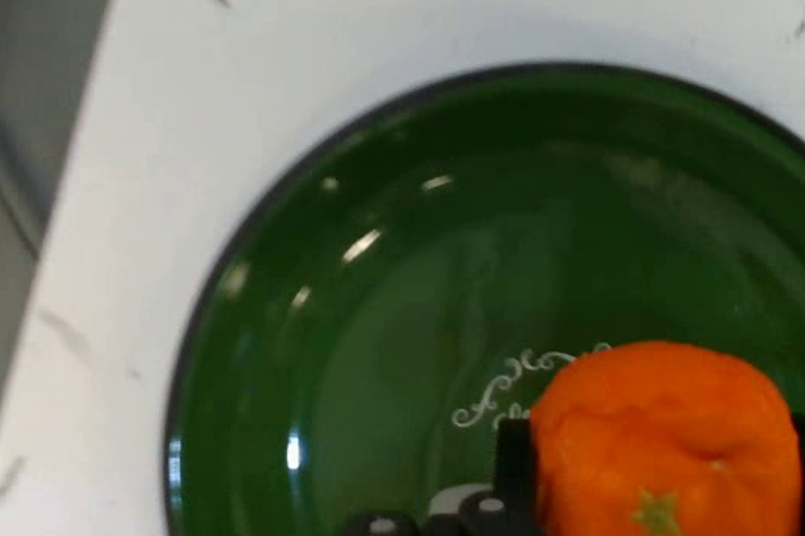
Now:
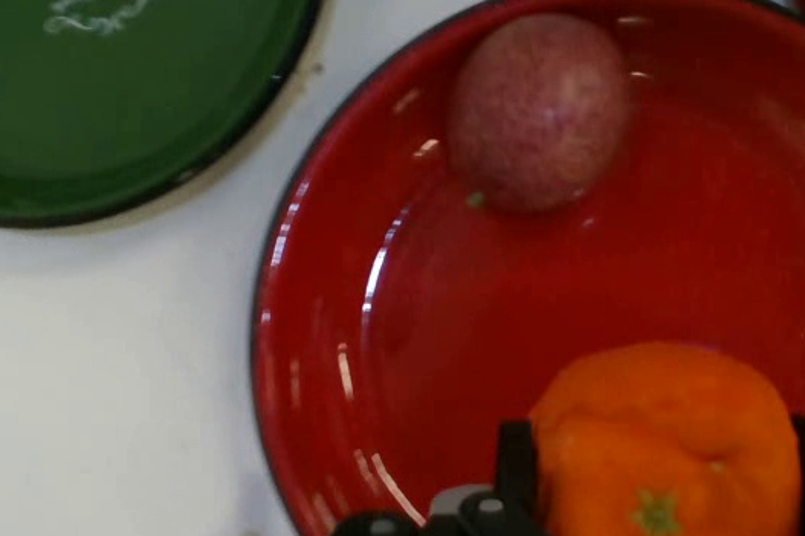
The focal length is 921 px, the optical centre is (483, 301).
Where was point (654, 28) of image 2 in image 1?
out of view
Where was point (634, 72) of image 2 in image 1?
out of view
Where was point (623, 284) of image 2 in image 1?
out of view
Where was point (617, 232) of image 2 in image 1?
out of view
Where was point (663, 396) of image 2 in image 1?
moved
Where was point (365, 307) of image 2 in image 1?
out of view
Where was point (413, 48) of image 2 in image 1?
out of view
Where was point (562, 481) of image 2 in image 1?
moved
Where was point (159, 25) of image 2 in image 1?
hidden
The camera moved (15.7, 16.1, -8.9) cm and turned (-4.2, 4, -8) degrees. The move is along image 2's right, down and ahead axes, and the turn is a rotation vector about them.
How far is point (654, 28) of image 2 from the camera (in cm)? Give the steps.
Match in image 1: out of view, so can't triangulate
Depth by eye ≈ 32.2 cm
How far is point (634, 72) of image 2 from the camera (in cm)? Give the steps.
Match in image 1: out of view, so can't triangulate
Depth by eye ≈ 33.8 cm
